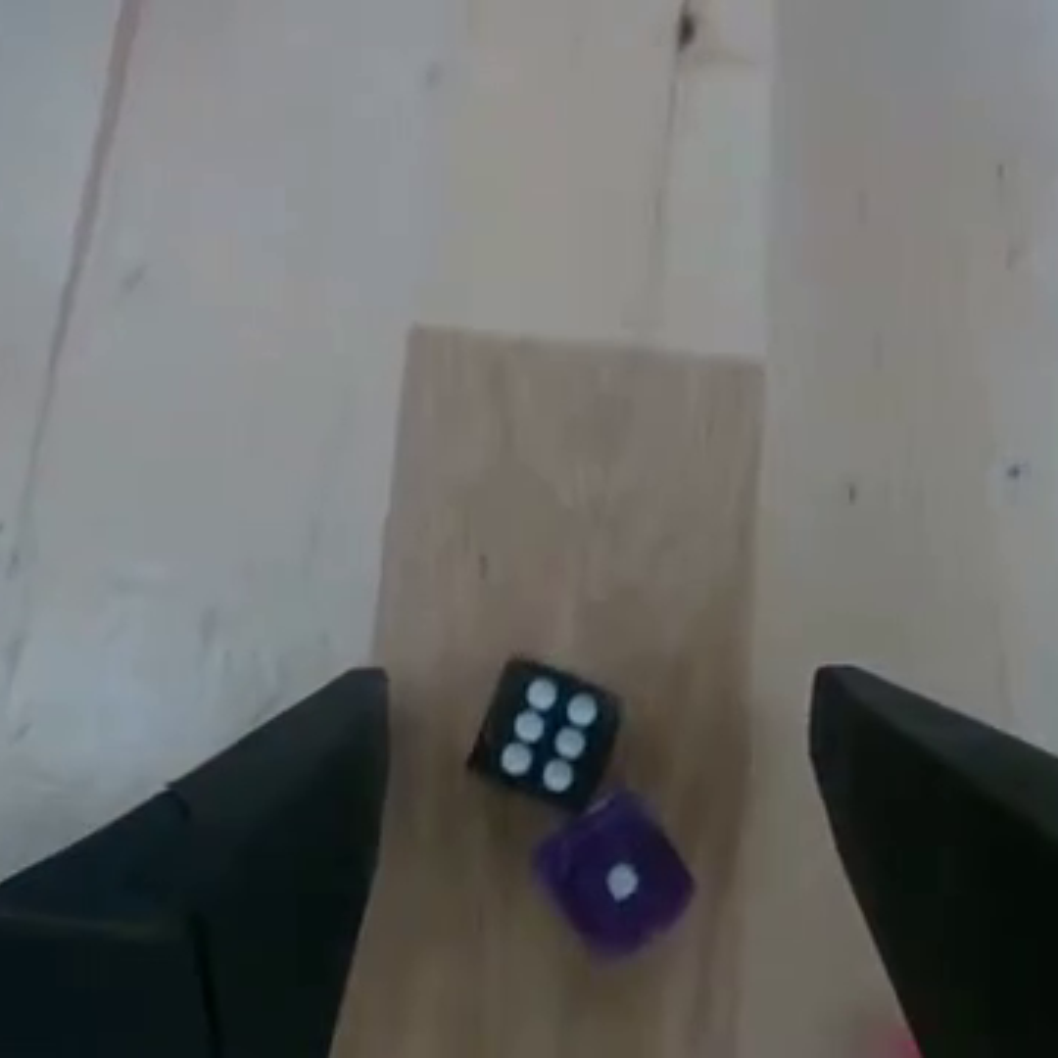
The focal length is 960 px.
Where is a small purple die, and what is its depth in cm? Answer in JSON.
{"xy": [609, 865], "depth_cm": 9.8}
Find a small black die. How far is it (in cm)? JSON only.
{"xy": [551, 730], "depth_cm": 10.0}
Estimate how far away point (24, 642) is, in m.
0.110
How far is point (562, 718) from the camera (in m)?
0.100
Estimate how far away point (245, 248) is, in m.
0.122
